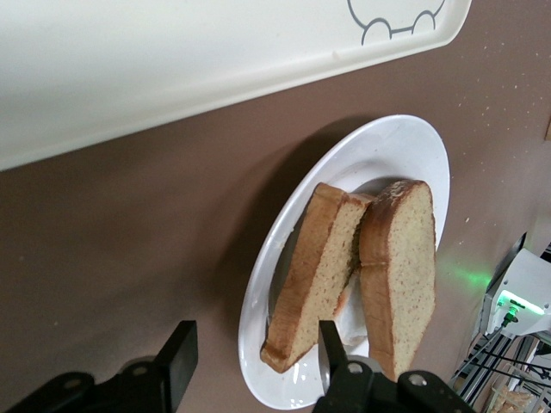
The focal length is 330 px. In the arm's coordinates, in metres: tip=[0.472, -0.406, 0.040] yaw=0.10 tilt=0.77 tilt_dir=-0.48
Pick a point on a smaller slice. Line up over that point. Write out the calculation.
Smaller slice: at (324, 261)
Going straight down, the gripper lands at: (242, 321)
Gap right in the image ~ 0.047 m
Gap up in the image ~ 0.021 m
Image right, in the arm's axes = (cos(yaw), sin(yaw)) = (cos(0.10), sin(0.10)) = (0.995, 0.100)
Image up, in the arm's axes = (-sin(yaw), cos(yaw)) = (-0.100, 0.995)
Move = gap right * image right + gap up * image up = 0.047 * (0.995, 0.100) + 0.021 * (-0.100, 0.995) = (0.045, 0.026) m
New position = tip + move = (0.472, -0.406) + (0.045, 0.026) = (0.517, -0.380) m
Distance to move = sqrt(0.045**2 + 0.026**2) = 0.052 m
Lined up before the move (within 0.02 m)? 0.052 >= 0.02, so no
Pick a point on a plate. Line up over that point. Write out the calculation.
Plate: at (393, 148)
Going straight down, the gripper lands at: (242, 321)
Gap right in the image ~ 0.131 m
Gap up in the image ~ 0.063 m
Image right, in the arm's axes = (cos(yaw), sin(yaw)) = (cos(0.10), sin(0.10)) = (0.995, 0.100)
Image up, in the arm's axes = (-sin(yaw), cos(yaw)) = (-0.100, 0.995)
Move = gap right * image right + gap up * image up = 0.131 * (0.995, 0.100) + 0.063 * (-0.100, 0.995) = (0.124, 0.076) m
New position = tip + move = (0.472, -0.406) + (0.124, 0.076) = (0.596, -0.330) m
Distance to move = sqrt(0.124**2 + 0.076**2) = 0.145 m
Lined up before the move (within 0.02 m)? 0.145 >= 0.02, so no
